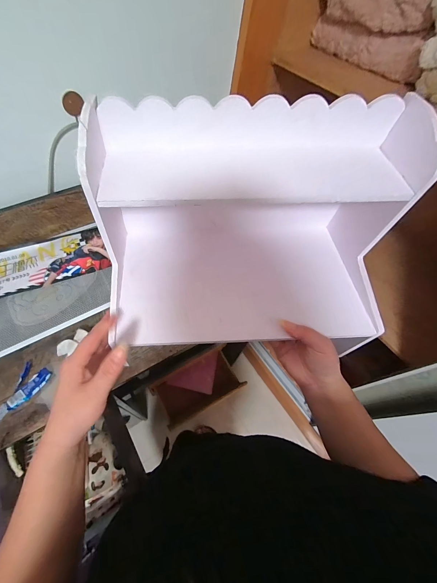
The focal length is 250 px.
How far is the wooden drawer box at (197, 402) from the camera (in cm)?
114.8
